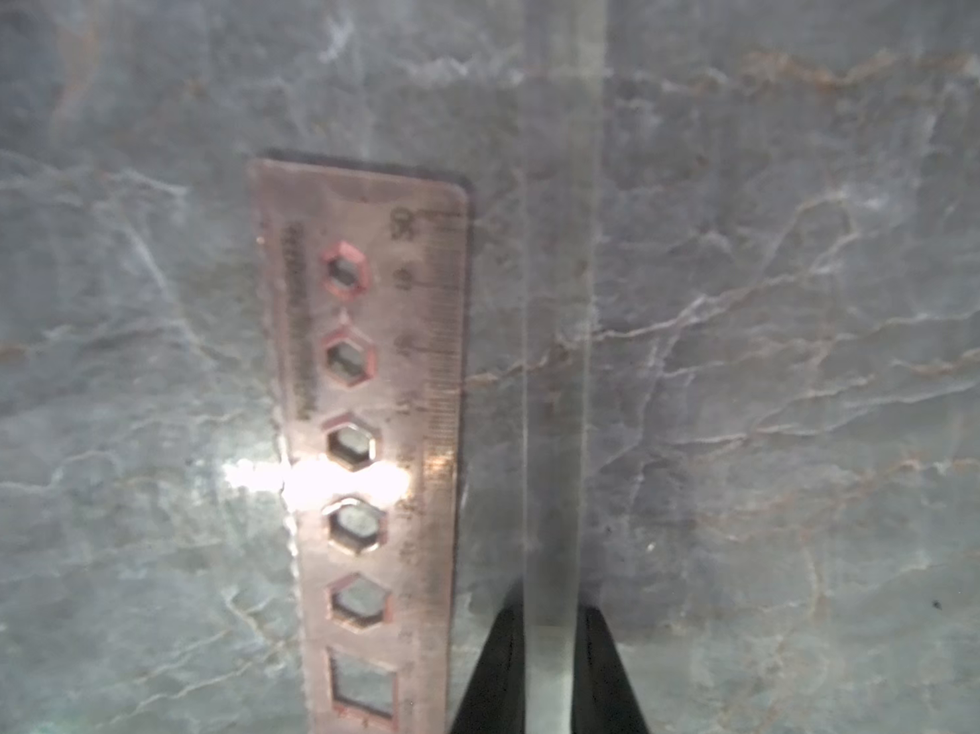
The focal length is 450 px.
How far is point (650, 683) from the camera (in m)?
0.111
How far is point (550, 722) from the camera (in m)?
0.107
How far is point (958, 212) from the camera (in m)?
0.075
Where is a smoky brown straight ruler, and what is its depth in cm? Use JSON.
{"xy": [364, 236], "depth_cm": 7.2}
